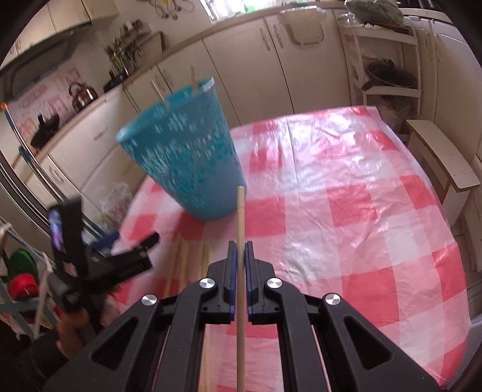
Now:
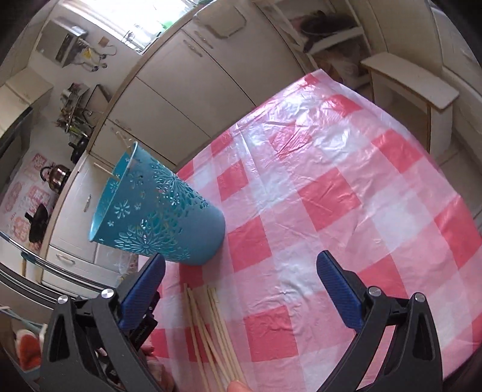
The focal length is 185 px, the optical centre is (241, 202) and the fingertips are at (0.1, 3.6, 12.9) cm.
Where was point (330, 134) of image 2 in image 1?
[367, 157]
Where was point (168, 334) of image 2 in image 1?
[137, 279]
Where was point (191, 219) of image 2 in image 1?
[225, 169]
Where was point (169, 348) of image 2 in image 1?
[131, 295]
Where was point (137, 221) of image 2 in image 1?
[183, 140]
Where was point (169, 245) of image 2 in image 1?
[194, 183]
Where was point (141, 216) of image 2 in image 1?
[189, 138]
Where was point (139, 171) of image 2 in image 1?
[209, 100]
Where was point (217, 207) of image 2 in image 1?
[244, 176]
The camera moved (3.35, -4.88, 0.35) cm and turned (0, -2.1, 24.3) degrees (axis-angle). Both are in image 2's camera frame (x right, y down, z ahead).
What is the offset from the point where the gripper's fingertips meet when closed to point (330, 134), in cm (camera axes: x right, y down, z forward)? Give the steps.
Match in image 1: (367, 157)
Lens distortion: too large to triangulate
Estimated depth ≈ 21.0 cm
Right of the camera ≈ 11.6 cm
Down from the camera ≈ -8.8 cm
From the fingertips = (right, down, depth) − fingertips = (11.6, -8.8, 21.0) − (0.1, 3.6, 12.9) = (11.5, -12.4, 8.1) cm
Would the fingertips close on that exact spot? no
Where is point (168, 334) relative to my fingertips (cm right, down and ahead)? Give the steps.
Match in image 1: (137, 279)
Lens distortion: too large to triangulate
Estimated depth ≈ 22.9 cm
Right of the camera ≈ -11.9 cm
Down from the camera ≈ 21.6 cm
From the fingertips = (right, down, depth) − fingertips = (-11.9, 21.6, 22.9) − (0.1, 3.6, 12.9) = (-12.0, 18.0, 10.0) cm
Would the fingertips close on that exact spot? no
